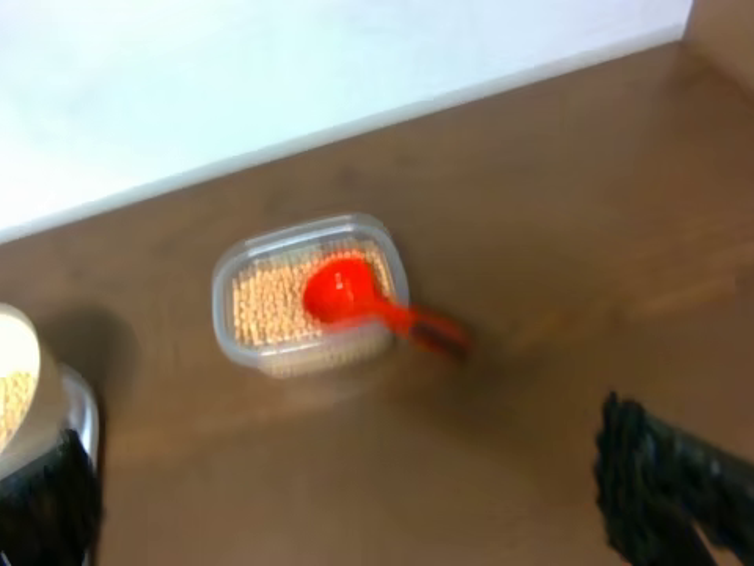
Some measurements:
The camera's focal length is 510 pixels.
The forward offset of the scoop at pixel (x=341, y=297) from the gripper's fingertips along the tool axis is 31cm.
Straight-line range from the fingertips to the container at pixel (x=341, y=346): 29cm.
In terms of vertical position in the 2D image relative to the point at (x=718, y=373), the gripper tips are further down.
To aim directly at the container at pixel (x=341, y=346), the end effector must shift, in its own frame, down.
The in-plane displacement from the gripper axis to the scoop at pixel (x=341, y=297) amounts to 1cm to the right and 12cm down.
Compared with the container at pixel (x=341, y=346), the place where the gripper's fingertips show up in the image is lower.
